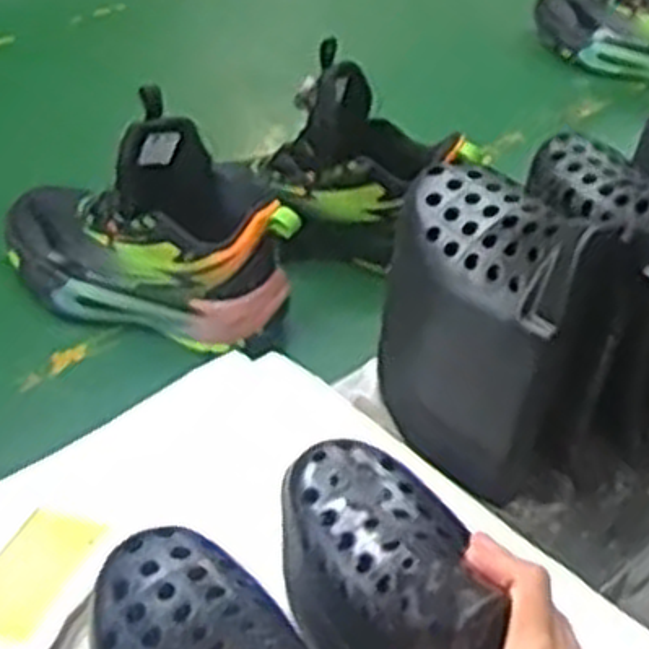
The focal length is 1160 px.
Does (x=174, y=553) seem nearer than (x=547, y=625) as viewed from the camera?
No

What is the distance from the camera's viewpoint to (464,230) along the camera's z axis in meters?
0.681

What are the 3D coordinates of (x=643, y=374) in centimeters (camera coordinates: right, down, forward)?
(20.1, 3.2, 71.9)

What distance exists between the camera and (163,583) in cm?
53.1

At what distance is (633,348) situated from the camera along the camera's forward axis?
0.696m

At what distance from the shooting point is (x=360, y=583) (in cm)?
51.9

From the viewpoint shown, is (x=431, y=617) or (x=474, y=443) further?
(x=474, y=443)

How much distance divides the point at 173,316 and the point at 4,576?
281 millimetres

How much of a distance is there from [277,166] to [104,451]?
1.026 feet

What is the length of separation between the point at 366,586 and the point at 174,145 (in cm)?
42.3

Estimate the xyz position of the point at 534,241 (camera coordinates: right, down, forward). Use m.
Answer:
(0.118, -0.047, 0.648)

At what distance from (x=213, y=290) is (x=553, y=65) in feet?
2.016

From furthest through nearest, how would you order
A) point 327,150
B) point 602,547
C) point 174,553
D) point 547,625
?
point 327,150 > point 602,547 > point 174,553 > point 547,625

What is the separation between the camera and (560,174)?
71.9cm

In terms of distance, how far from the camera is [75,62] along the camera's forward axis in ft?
3.877

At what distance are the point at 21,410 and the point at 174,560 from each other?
30.6cm

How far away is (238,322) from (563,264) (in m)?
0.286

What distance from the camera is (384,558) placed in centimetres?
51.9

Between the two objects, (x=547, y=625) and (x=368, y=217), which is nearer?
(x=547, y=625)

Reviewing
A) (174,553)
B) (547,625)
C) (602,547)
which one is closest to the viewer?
(547,625)

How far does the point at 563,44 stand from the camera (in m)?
1.220

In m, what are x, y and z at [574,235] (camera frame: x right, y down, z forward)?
(0.138, -0.049, 0.629)

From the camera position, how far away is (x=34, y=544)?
0.634 meters
